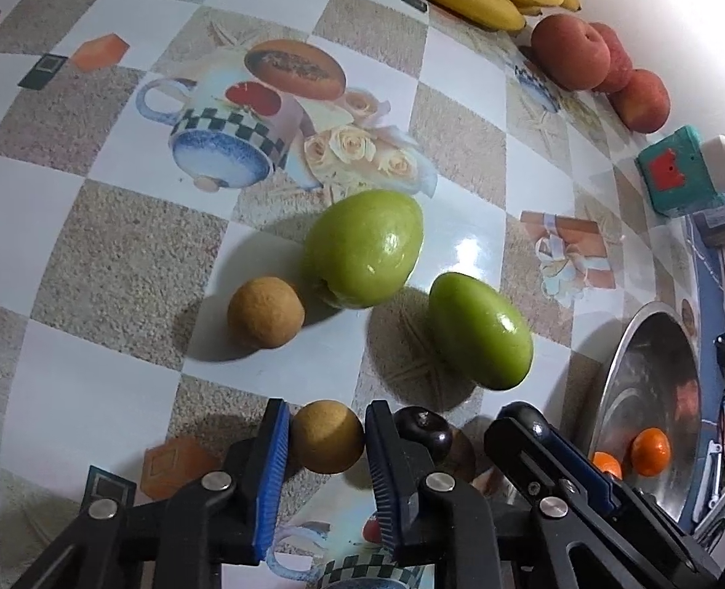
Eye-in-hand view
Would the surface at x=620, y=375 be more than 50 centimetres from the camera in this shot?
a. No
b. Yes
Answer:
a.
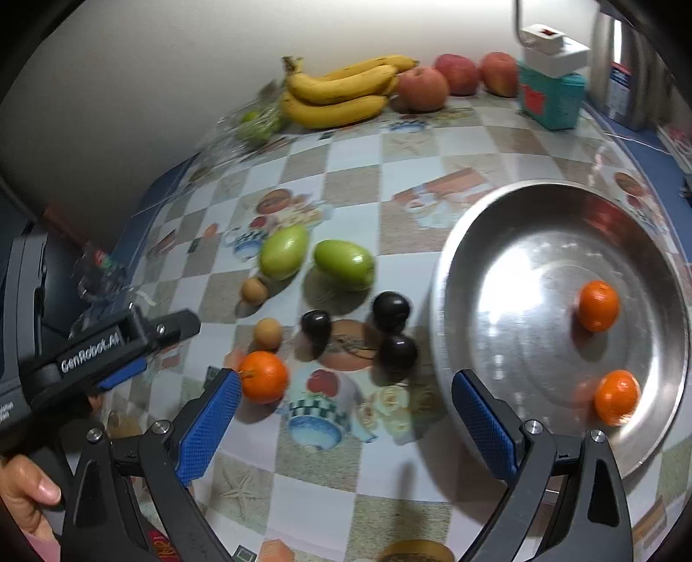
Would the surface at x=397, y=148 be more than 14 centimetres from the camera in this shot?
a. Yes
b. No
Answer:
a.
